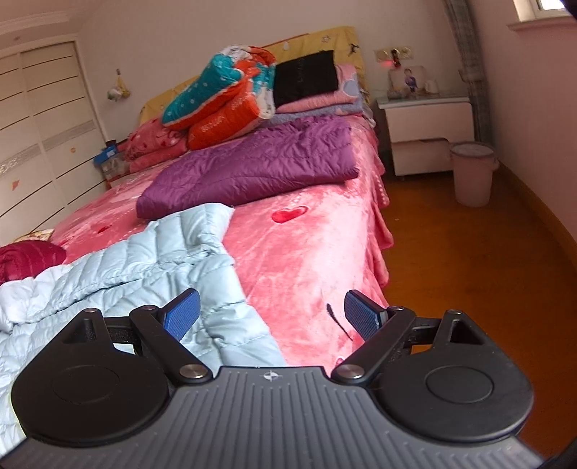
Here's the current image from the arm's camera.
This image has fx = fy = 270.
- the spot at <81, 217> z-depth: 111.5 cm
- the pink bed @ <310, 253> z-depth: 32.2 cm
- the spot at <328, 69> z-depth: 123.8 cm
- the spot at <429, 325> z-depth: 8.1 cm
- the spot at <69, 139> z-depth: 205.4 cm
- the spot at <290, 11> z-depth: 135.3 cm
